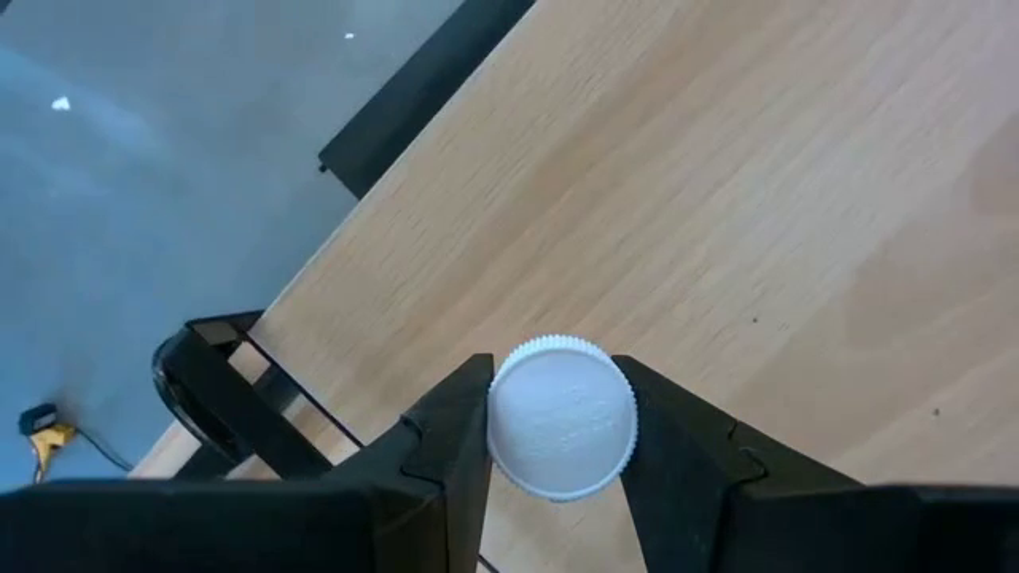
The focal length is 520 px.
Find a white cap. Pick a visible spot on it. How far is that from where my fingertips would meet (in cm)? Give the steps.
Where the fingertips would meet: pixel (561, 381), depth ≈ 11.0 cm
White cap: pixel (561, 395), depth ≈ 8.6 cm
Ahead = object depth − fingertip depth = 8.6 − 11.0 = -2.4 cm
Right of the fingertips ≈ -0.2 cm
Down from the fingertips ≈ -0.2 cm
Total distance = √(ahead² + right² + down²) = √((-2.4)² + (-0.2)² + (-0.2)²) = 2.4 cm
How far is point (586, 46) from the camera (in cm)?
14.1
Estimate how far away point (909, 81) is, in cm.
13.5
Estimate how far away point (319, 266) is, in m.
0.15
